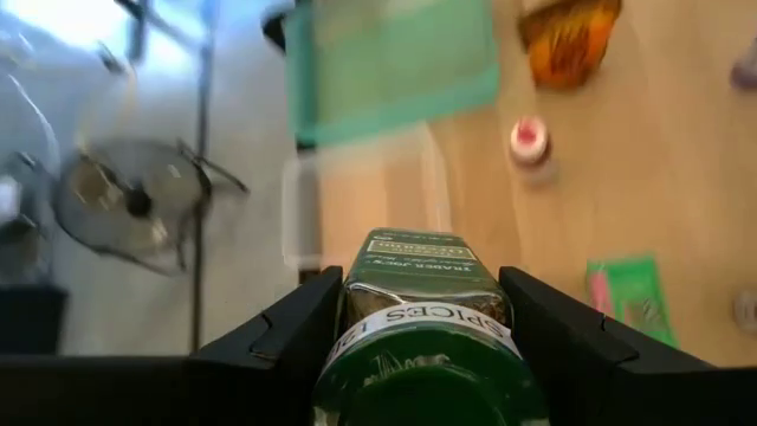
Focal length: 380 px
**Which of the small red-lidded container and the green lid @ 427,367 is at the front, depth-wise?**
the green lid

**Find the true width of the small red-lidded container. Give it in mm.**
about 33 millimeters

